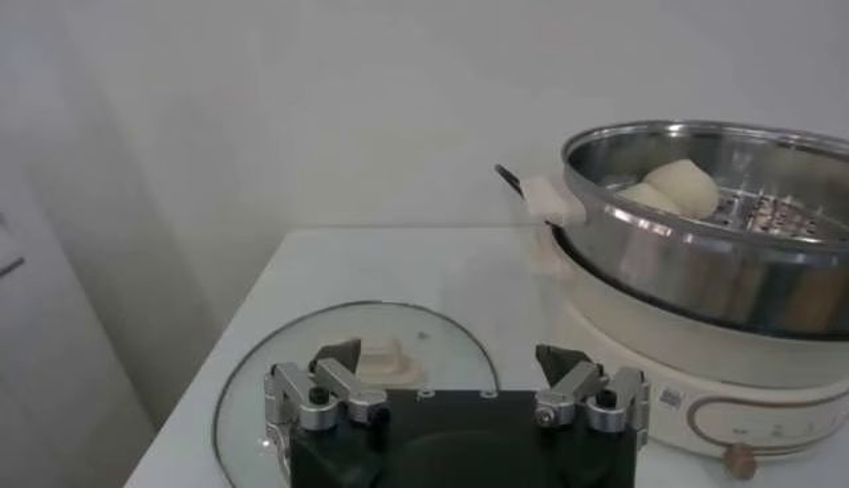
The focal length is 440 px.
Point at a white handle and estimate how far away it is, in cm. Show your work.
Pixel: (552, 203)
Opposite edges: (525, 201), (580, 201)
Apparent size = 580 - 525 = 55 px
Actual size: about 4.8 cm
Distance from the camera = focal length * actual size / apparent size = 440 * 4.8 / 55 = 38.4 cm
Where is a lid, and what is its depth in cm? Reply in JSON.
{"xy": [422, 353], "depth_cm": 49.8}
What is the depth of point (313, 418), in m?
0.150
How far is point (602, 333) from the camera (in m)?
0.405
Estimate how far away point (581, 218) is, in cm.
37.9
